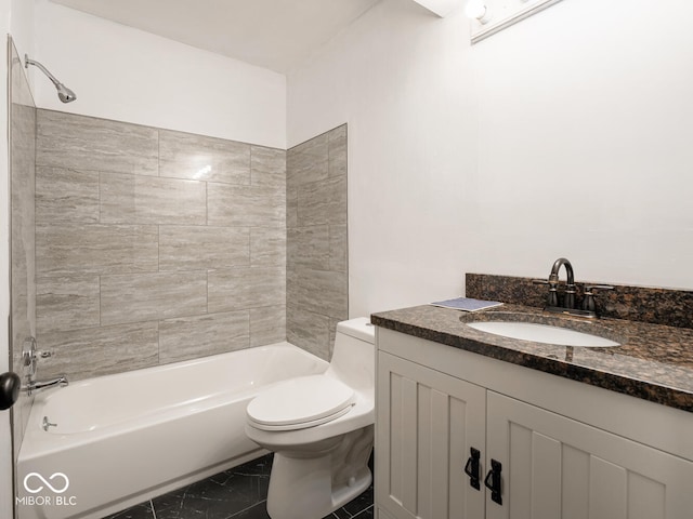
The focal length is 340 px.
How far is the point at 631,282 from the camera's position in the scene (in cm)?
107

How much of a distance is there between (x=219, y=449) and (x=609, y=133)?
2254 mm

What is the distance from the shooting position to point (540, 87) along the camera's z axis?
1.27 meters

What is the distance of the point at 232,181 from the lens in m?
2.57

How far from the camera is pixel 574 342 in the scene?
3.48ft

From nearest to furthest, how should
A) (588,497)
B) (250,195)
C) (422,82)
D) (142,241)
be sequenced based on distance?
(588,497), (422,82), (142,241), (250,195)

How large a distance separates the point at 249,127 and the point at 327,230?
1079mm

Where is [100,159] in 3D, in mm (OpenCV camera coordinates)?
(-1533, -623, 2096)

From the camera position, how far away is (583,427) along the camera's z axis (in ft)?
2.25

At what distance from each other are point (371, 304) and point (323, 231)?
678mm

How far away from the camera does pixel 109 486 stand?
5.07ft

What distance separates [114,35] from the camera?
2.12 metres

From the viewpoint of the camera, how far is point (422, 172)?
1715 mm

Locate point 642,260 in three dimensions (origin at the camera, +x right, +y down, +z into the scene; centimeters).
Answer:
(93, 0, 105)

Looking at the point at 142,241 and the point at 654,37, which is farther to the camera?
the point at 142,241

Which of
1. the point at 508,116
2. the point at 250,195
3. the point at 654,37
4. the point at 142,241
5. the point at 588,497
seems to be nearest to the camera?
the point at 588,497

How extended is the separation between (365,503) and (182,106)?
106 inches

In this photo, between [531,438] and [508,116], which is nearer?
[531,438]

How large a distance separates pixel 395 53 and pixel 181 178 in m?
1.62

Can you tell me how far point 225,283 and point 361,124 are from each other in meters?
1.52

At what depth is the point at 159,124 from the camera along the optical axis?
227cm

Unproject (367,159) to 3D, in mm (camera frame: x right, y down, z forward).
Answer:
(129, -610, 2051)
